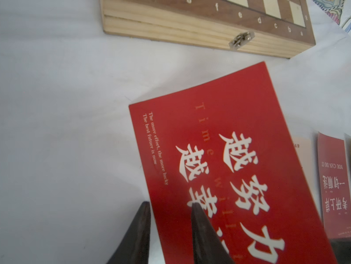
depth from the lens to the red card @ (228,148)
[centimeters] It's roughly 8.9 cm from the lens.
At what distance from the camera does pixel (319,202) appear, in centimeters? Pixel (319,202) sits about 19.6 cm away.
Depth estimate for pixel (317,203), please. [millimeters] The depth is 193 mm.
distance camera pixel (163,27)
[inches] Roughly 4.1 in.
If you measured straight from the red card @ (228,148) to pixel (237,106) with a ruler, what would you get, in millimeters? Looks like 24 mm.
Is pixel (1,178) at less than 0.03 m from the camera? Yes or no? no
